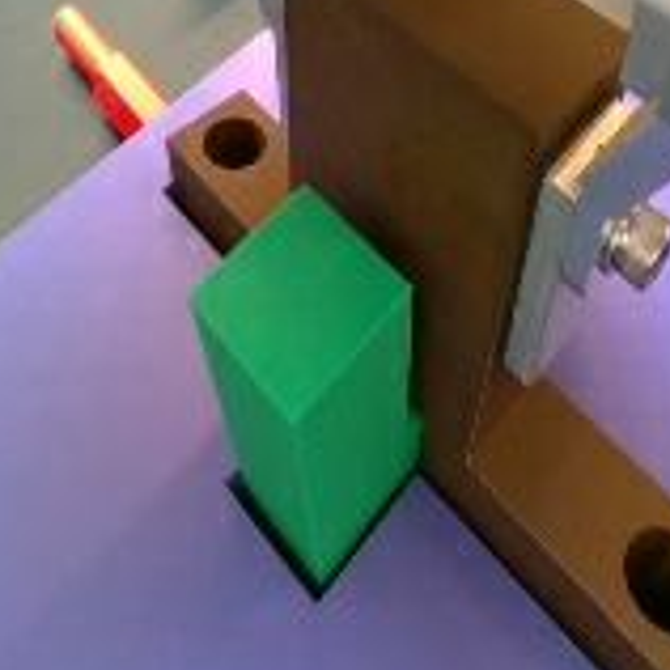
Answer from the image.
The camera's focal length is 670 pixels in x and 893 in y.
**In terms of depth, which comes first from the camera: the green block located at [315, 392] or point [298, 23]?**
the green block located at [315, 392]

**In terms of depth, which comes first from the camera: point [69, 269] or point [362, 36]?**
point [362, 36]

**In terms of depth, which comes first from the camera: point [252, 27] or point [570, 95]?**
point [570, 95]

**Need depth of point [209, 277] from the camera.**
~0.124 m

